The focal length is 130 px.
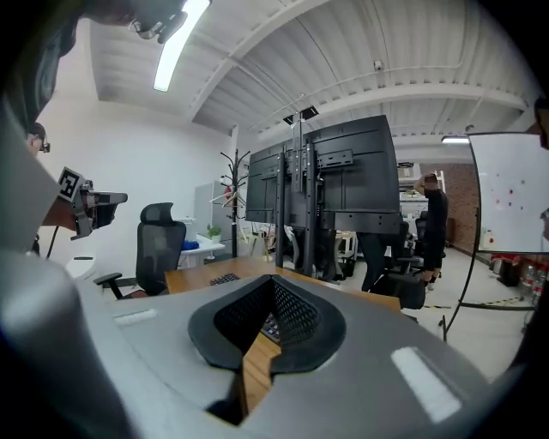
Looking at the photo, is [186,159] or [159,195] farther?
[186,159]

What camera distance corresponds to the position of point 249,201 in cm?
121.4

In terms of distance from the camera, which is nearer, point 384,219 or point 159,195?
point 384,219

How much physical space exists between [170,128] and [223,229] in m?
1.989

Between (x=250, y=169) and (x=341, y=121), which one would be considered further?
(x=341, y=121)

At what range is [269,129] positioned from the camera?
100.19 inches

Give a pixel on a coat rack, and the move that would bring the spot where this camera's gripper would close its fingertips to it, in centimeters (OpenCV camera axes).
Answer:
(236,198), offset (-37.7, -23.9, 113.3)

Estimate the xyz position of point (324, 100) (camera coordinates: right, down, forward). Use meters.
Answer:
(0.807, -1.907, 1.612)

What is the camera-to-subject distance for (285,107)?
1.860m

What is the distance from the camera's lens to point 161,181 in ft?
5.191

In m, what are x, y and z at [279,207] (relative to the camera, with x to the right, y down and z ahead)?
(0.025, -0.059, 0.800)

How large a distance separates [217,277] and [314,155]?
0.849 m

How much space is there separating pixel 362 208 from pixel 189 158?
2522 millimetres

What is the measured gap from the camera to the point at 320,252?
117.7 centimetres

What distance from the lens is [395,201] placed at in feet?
1.610

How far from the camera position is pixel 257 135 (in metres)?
2.782

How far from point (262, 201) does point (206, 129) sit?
88.12 inches

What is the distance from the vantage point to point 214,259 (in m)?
1.559

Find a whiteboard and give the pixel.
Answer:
[510, 193]
